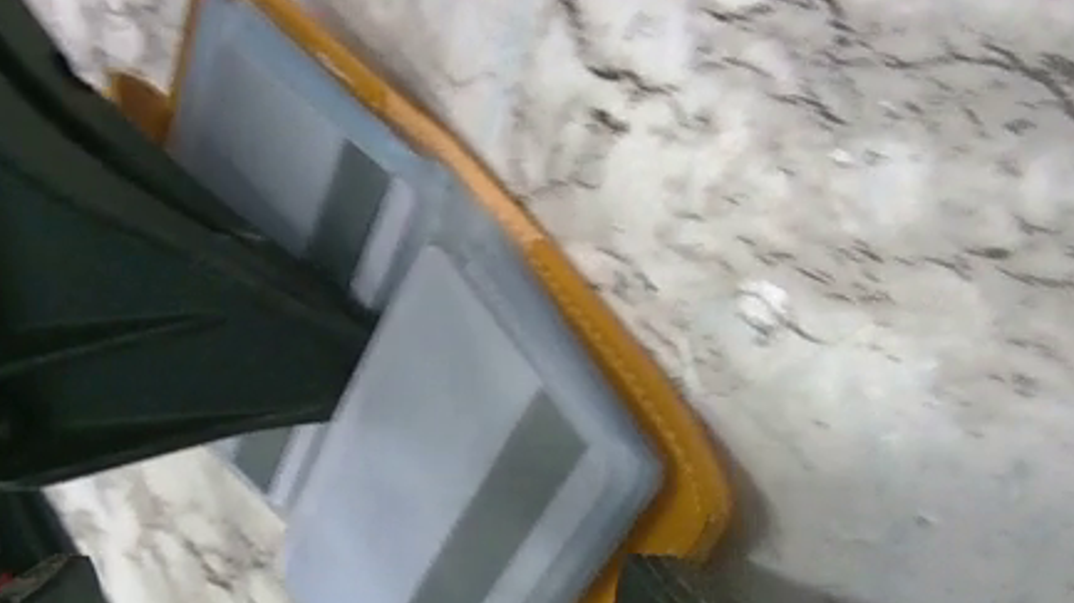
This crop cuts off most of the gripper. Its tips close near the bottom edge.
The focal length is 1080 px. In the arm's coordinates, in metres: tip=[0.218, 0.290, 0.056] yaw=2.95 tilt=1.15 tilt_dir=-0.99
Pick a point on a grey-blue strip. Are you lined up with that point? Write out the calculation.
Grey-blue strip: at (541, 452)
Spot straight below the gripper: (529, 541)
Gap right in the image ≈ 0.003 m
Gap up in the image ≈ 0.014 m
Image right, in the arm's axes = (cos(yaw), sin(yaw)) = (cos(2.95), sin(2.95)) = (-0.982, 0.190)
Image up, in the arm's axes = (-sin(yaw), cos(yaw)) = (-0.190, -0.982)
Move = gap right * image right + gap up * image up = 0.003 * (-0.982, 0.190) + 0.014 * (-0.190, -0.982) = (-0.006, -0.013) m
New position = tip + move = (0.218, 0.290) + (-0.006, -0.013) = (0.212, 0.277) m
Distance to move = sqrt((-0.006)^2 + (-0.013)^2) = 0.014 m
Lined up (within 0.02 m)? 0.014 < 0.02, so yes
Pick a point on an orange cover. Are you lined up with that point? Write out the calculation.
Orange cover: at (680, 527)
Spot straight below the gripper: (529, 541)
Gap right in the image ≈ 0.024 m
Gap up in the image ≈ 0.006 m
Image right, in the arm's axes = (cos(yaw), sin(yaw)) = (cos(2.95), sin(2.95)) = (-0.982, 0.190)
Image up, in the arm's axes = (-sin(yaw), cos(yaw)) = (-0.190, -0.982)
Move = gap right * image right + gap up * image up = 0.024 * (-0.982, 0.190) + 0.006 * (-0.190, -0.982) = (-0.025, -0.001) m
New position = tip + move = (0.218, 0.290) + (-0.025, -0.001) = (0.193, 0.289) m
Distance to move = sqrt((-0.025)^2 + (-0.001)^2) = 0.025 m
Lined up (within 0.02 m)? 0.025 >= 0.02, so no
